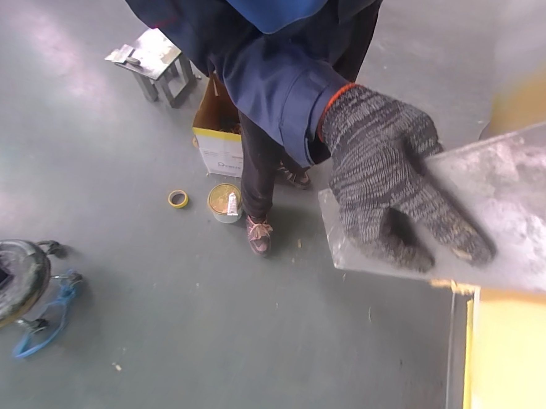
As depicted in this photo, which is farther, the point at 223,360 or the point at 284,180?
the point at 284,180

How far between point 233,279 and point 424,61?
2.536 metres

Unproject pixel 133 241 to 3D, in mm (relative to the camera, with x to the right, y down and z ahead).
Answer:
(-754, 198, 1258)

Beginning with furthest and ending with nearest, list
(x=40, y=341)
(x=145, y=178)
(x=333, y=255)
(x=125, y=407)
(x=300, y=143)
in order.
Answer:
(x=145, y=178) > (x=40, y=341) > (x=125, y=407) > (x=333, y=255) > (x=300, y=143)

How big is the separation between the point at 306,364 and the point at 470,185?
42.00 inches

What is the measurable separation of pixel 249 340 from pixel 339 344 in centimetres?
39.0

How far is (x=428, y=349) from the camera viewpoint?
0.978 metres

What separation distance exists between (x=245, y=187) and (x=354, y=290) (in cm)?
69.7

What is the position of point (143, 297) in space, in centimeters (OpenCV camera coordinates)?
(-60.3, 43.2, 108.3)

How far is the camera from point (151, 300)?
1.057 meters

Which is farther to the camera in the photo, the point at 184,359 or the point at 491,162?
the point at 184,359

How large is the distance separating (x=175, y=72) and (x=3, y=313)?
4.783 ft

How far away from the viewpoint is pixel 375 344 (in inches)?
39.61

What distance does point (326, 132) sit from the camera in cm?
23.1

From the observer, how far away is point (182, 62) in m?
1.406

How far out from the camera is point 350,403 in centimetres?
93.3

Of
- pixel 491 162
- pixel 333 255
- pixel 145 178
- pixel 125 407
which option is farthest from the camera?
pixel 145 178

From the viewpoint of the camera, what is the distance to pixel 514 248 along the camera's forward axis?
5.80 inches

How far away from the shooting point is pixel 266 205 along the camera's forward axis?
1.058 m

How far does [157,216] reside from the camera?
136.0 cm

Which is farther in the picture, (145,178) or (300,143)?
(145,178)

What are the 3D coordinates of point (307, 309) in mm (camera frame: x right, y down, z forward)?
(157, 473, 1053)

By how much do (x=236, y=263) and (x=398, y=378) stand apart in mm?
836
